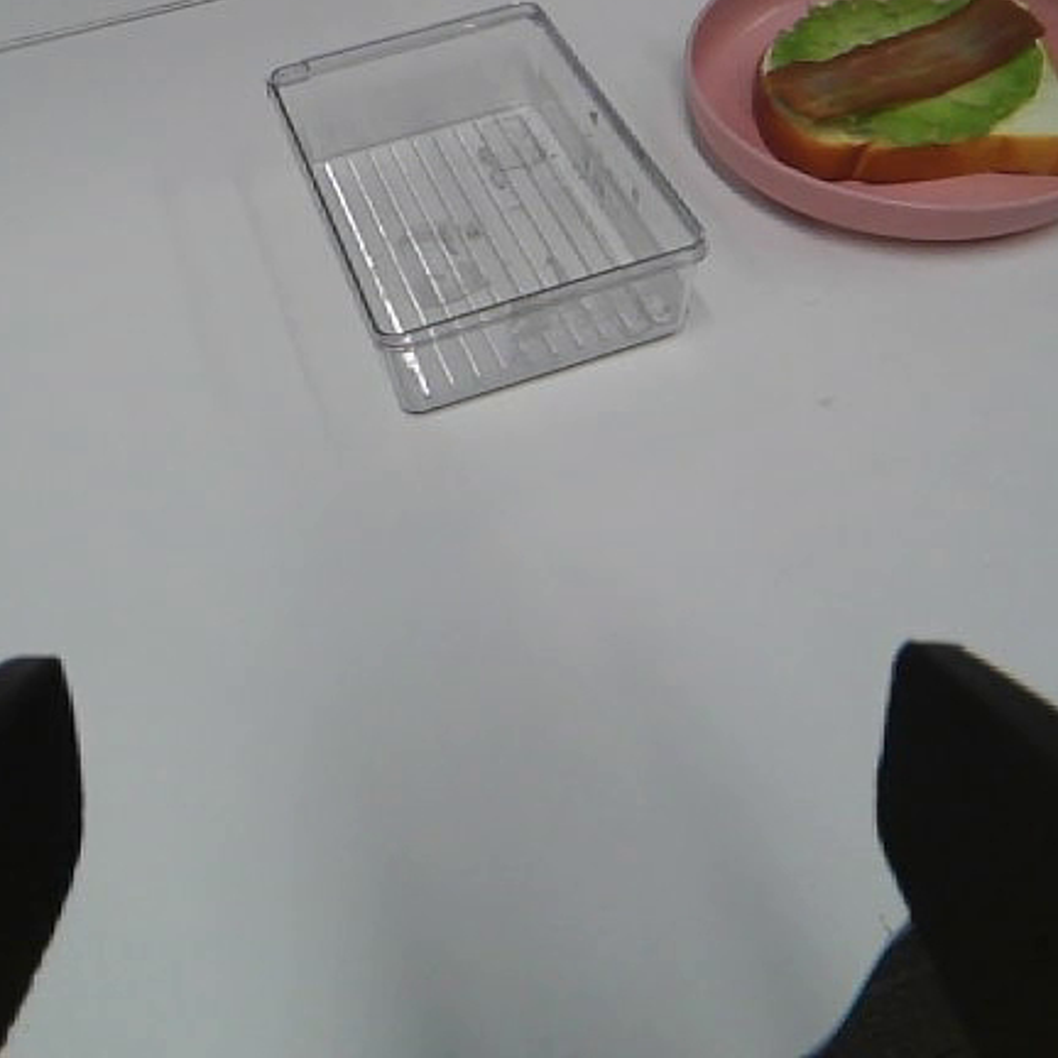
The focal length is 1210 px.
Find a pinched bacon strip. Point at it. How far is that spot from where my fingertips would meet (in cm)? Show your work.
Where the fingertips would meet: at (475, 734), depth ≈ 12.1 cm
Pinched bacon strip: at (917, 64), depth ≈ 54.3 cm
Forward = object depth - fingertip depth = 54.3 - 12.1 = 42.2 cm
Right of the fingertips ≈ 19.7 cm
Down from the fingertips ≈ -18.9 cm
Straight-line distance = sqrt(forward^2 + right^2 + down^2) = sqrt(42.2^2 + 19.7^2 + (-18.9)^2) = 50.3 cm
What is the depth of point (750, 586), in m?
0.412
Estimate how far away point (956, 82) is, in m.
0.536
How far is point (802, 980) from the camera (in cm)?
33.1
